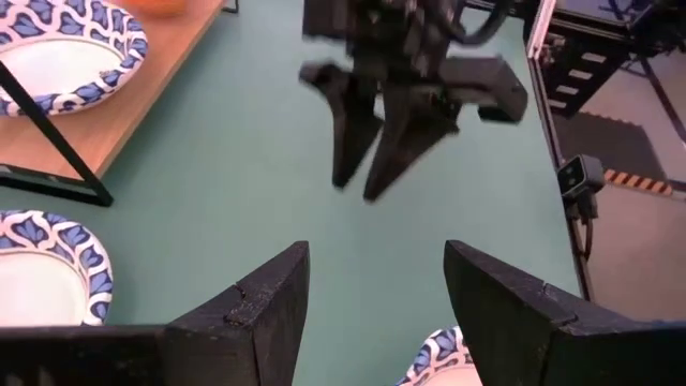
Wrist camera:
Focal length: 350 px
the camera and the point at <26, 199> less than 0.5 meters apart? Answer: Yes
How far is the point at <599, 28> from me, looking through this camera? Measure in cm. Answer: The point at <599, 28> sits about 72.5 centimeters away.
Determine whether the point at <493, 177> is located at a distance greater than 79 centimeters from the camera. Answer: No
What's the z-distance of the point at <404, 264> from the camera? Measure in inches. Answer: Around 14.9 inches.
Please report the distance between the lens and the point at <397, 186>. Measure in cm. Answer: The point at <397, 186> sits about 43.5 centimeters away.
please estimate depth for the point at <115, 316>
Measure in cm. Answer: 30.8 centimeters, roughly.
